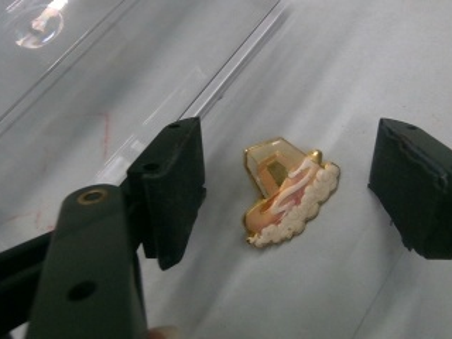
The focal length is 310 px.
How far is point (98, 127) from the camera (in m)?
0.118
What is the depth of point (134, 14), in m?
0.133
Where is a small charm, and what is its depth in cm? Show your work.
Location: (295, 180)
Opposite edges: (291, 144), (291, 236)
Span in the image = 236 - 144 = 92 px
Real span ~ 3.0 cm
Distance = focal length * real span / span in the image = 310 * 3.0 / 92 = 10.1 cm
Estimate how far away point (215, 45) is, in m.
0.126
